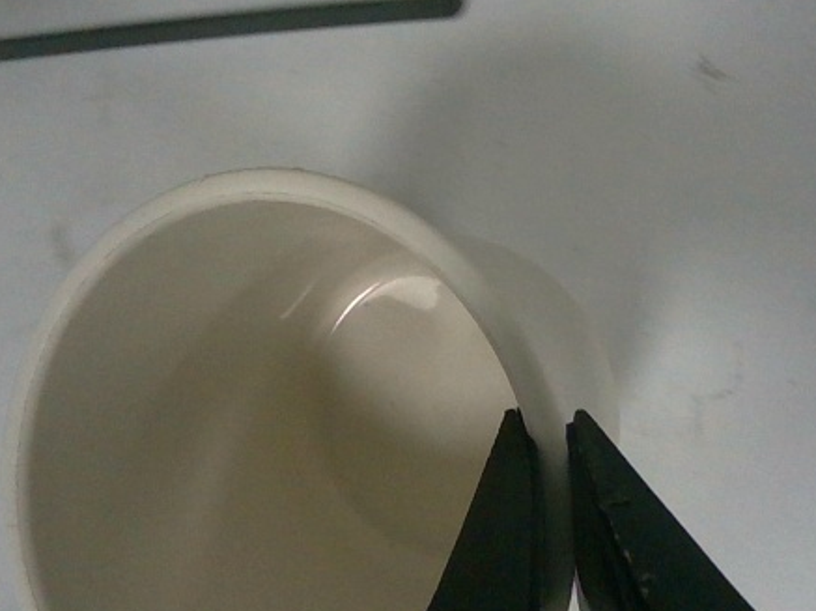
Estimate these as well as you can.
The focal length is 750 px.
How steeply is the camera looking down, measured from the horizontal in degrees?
76

